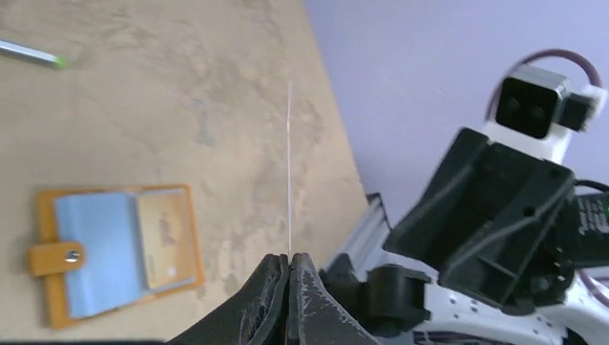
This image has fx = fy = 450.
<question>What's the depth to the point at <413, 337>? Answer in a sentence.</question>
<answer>I'd estimate 581 millimeters.</answer>
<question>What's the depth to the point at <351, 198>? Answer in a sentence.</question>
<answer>I'd estimate 800 millimeters.</answer>
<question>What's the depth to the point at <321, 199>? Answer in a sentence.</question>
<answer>I'd estimate 710 millimeters.</answer>
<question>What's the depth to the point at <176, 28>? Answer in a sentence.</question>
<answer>I'd estimate 503 millimeters.</answer>
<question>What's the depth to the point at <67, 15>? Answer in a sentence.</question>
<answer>I'd estimate 393 millimeters.</answer>
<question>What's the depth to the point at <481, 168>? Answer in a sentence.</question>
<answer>I'd estimate 313 millimeters.</answer>
